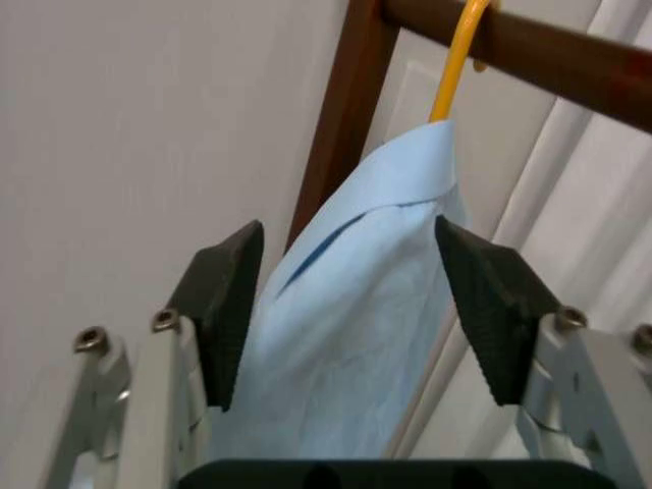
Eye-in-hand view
Prompt: Estimate depth: the surface at (451, 246).
A) 0.017 meters
B) 0.034 meters
C) 0.065 meters
D) 0.126 meters
Response: D) 0.126 meters

